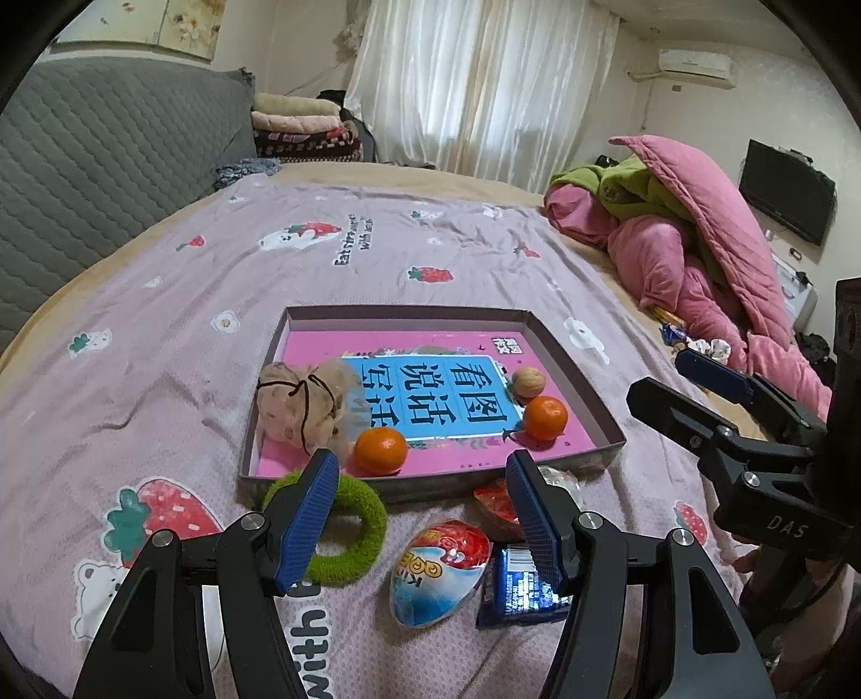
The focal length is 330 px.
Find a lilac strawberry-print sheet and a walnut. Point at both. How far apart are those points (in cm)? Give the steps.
Lilac strawberry-print sheet: at (161, 333), depth: about 30.7 cm
Walnut: at (528, 382), depth: about 30.8 cm
Difference in the image plane: about 42.0 cm
Depth difference = 30.8 - 30.7 = 0.1 cm
Straight-line distance = sqrt(difference in the image plane^2 + depth difference^2) = sqrt(42.0^2 + 0.1^2) = 42.0 cm
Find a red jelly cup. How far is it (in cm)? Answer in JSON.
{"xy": [492, 500], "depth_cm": 20.1}
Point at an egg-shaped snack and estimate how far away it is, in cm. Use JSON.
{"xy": [442, 569], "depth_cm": 15.1}
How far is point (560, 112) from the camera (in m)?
2.110
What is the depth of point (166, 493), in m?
0.177
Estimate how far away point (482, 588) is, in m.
0.182
